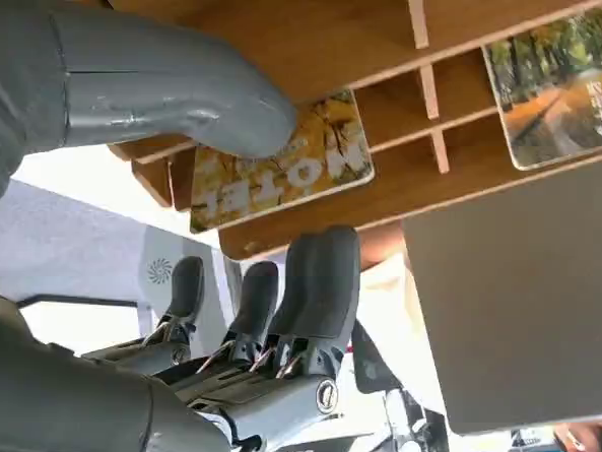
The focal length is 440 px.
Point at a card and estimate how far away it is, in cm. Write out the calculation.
Position in the image: (243, 188)
Edges: (192, 188), (363, 134)
Span in the image = √((363 − 192)² + (188 − 134)²) = 179 px
Physical span ≈ 5.2 cm
Depth = focal length × physical span ÷ span in the image = 440 × 5.2 ÷ 179 = 12.8 cm
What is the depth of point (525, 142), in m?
0.135
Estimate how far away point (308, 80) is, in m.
0.130
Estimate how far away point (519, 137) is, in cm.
13.5
